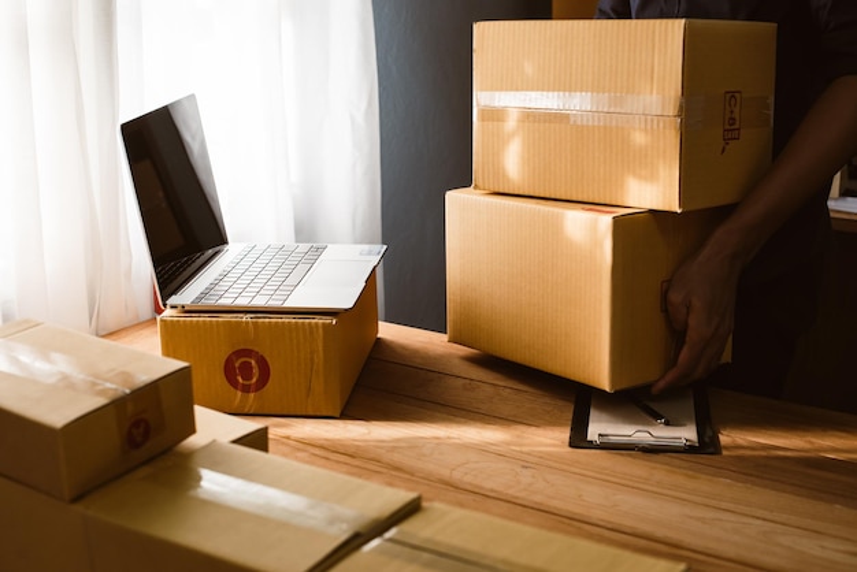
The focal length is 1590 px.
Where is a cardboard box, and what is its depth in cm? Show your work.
Pixel: (624, 110)
Opposite edges: (477, 110), (770, 110)
Apparent size = 770 − 477 = 293 px
True size ≈ 38.1 cm
Depth = focal length × true size ÷ apparent size = 1590 × 38.1 ÷ 293 = 206.8 cm
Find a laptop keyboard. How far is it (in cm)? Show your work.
Pixel: (262, 275)
Opposite edges: (195, 301), (323, 251)
Apparent size = √((323 − 195)² + (301 − 251)²) = 137 px
True size ≈ 19.3 cm
Depth = focal length × true size ÷ apparent size = 1590 × 19.3 ÷ 137 = 224.0 cm
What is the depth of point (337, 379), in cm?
208.0
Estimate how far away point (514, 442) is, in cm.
200.6
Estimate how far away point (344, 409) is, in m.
2.12
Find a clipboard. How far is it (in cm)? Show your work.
Pixel: (644, 424)
Opposite edges: (571, 419), (712, 424)
Apparent size = √((712 − 571)² + (424 − 419)²) = 141 px
True size ≈ 18.2 cm
Depth = focal length × true size ÷ apparent size = 1590 × 18.2 ÷ 141 = 205.2 cm
